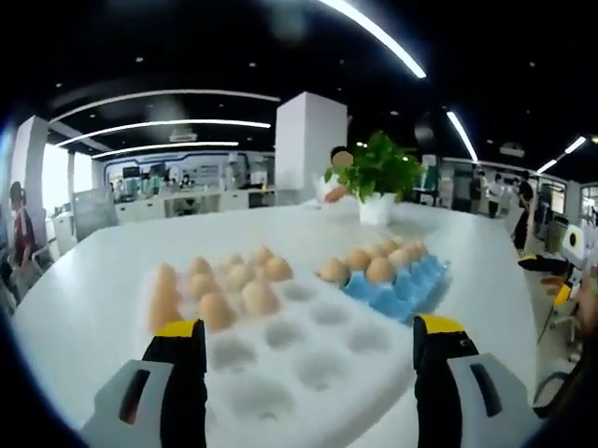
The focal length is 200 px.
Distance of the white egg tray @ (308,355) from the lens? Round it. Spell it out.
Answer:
fourteen centimetres
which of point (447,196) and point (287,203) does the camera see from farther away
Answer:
point (447,196)
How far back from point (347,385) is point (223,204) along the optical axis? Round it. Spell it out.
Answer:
two hundred forty-six centimetres
